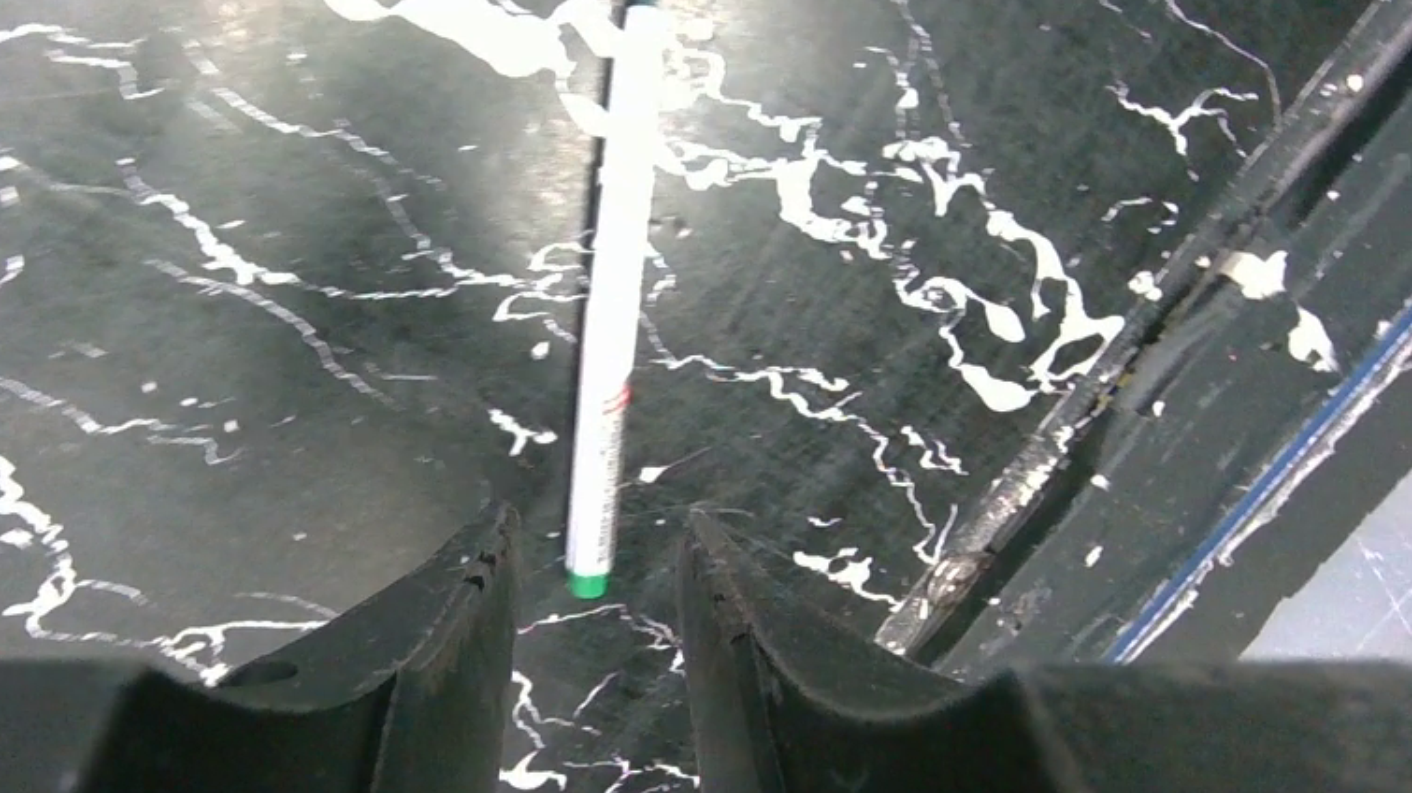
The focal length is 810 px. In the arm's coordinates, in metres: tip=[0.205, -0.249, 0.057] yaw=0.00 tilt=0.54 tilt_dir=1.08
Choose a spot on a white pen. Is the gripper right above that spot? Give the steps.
White pen: pixel (608, 339)
Where the gripper would land: (549, 432)
Error right in the image ≈ 0.012 m
Error up in the image ≈ 0.023 m
Image right, in the arm's axes = (cos(yaw), sin(yaw)) = (cos(0.00), sin(0.00)) = (1.000, 0.000)
Image up, in the arm's axes = (-sin(yaw), cos(yaw)) = (0.000, 1.000)
Move = error right × image right + error up × image up = 0.012 × (1.000, 0.000) + 0.023 × (0.000, 1.000) = (0.012, 0.023) m
New position = tip + move = (0.205, -0.249) + (0.012, 0.023) = (0.217, -0.226) m
Length of the move = √(0.012² + 0.023²) = 0.026 m
Lined up (within 0.02 m)? 0.026 ≥ 0.02, so no
